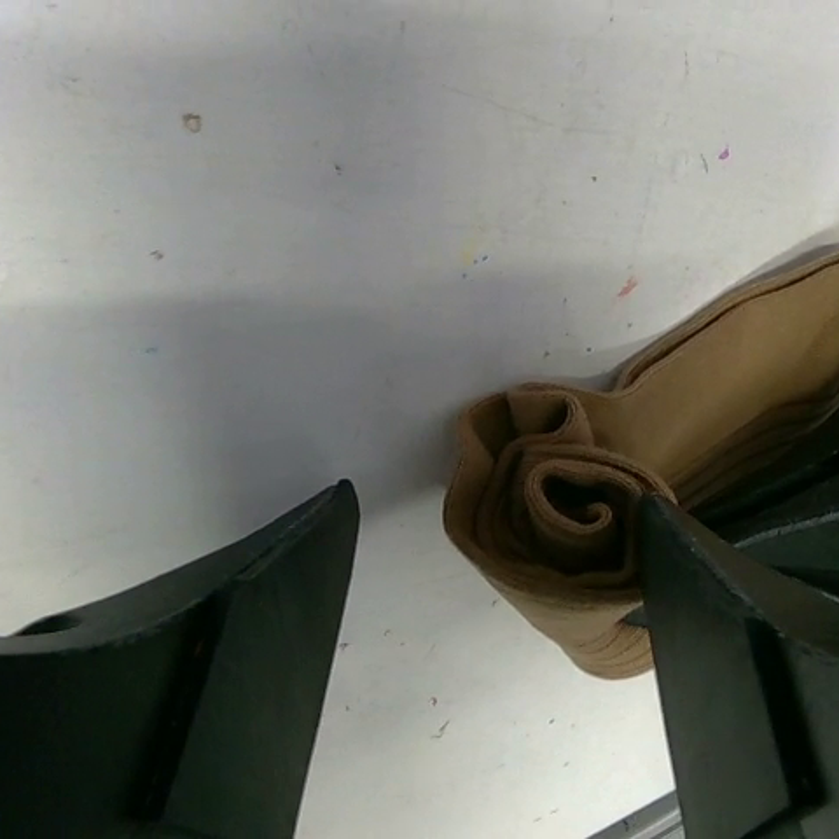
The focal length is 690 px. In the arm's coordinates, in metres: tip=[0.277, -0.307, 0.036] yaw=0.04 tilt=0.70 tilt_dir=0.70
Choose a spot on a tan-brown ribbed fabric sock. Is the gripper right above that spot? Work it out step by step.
Tan-brown ribbed fabric sock: at (558, 458)
Where the gripper would land: (460, 472)
Gap right in the image: about 0.019 m
Gap up in the image: about 0.004 m
Image right, in the arm's axes = (cos(yaw), sin(yaw)) = (cos(0.04), sin(0.04)) = (0.999, 0.040)
Image up, in the arm's axes = (-sin(yaw), cos(yaw)) = (-0.040, 0.999)
Move = gap right * image right + gap up * image up = 0.019 * (0.999, 0.040) + 0.004 * (-0.040, 0.999) = (0.019, 0.005) m
New position = tip + move = (0.277, -0.307) + (0.019, 0.005) = (0.296, -0.302) m
Distance to move = sqrt(0.019^2 + 0.005^2) = 0.01965 m
Lined up (within 0.02 m)? 0.01965 < 0.02, so yes
